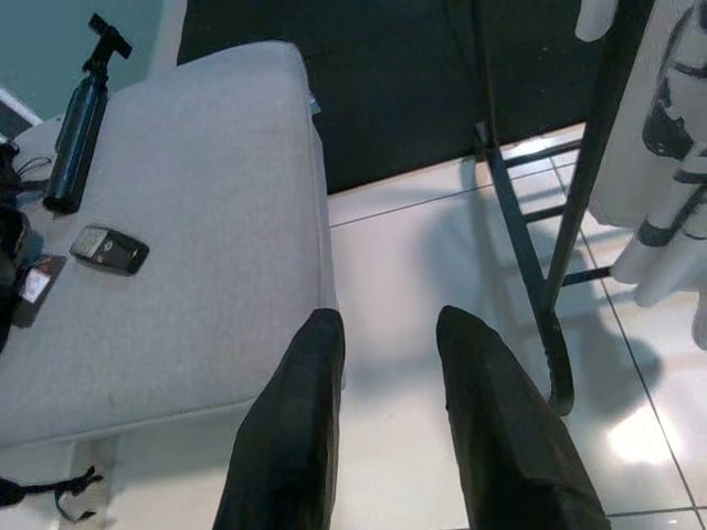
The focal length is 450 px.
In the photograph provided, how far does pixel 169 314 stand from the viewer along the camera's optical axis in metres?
0.447

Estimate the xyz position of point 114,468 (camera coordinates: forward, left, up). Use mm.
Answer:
(816, 441, -369)

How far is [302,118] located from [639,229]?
1.272ft

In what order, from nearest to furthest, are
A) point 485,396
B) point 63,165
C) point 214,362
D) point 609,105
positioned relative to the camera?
1. point 485,396
2. point 609,105
3. point 214,362
4. point 63,165

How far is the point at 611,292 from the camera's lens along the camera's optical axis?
2.234ft

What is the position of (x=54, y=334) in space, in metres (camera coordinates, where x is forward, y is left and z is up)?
(0.478, 0.322, -0.073)

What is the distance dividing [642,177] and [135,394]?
1.624 feet

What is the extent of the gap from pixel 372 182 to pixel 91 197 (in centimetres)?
50.4

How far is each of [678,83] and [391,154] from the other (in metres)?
0.626

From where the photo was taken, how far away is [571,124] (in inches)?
31.73

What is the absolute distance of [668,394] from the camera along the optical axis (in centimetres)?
59.0

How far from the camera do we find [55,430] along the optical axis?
17.36 inches

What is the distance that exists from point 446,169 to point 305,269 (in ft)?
1.702

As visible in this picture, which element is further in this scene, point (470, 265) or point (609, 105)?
point (470, 265)

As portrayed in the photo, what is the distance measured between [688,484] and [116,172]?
2.669 feet

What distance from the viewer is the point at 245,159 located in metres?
0.528

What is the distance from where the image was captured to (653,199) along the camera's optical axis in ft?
1.292

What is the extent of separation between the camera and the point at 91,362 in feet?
1.469

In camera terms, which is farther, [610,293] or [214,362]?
[610,293]

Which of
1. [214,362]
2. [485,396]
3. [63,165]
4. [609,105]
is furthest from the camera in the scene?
[63,165]

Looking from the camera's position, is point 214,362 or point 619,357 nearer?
point 214,362

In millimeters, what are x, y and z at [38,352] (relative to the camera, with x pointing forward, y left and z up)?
(474, 336, -92)

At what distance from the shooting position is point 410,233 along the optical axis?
0.836m
